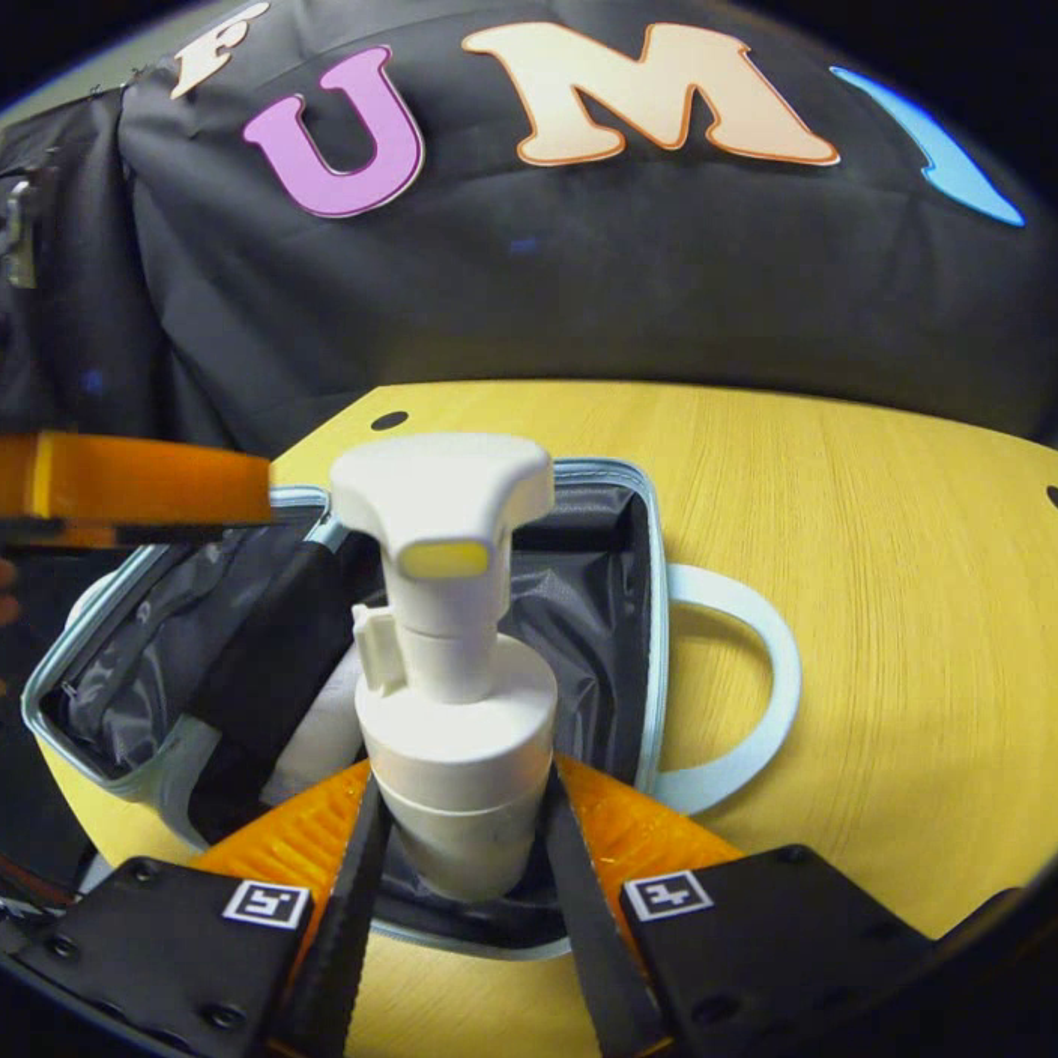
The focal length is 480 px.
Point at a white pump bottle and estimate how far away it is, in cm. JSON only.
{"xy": [439, 490], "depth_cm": 7.6}
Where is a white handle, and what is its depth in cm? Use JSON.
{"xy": [693, 786], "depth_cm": 17.3}
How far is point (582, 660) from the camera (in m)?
0.29
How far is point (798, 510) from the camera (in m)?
0.33
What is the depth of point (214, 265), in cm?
63.7
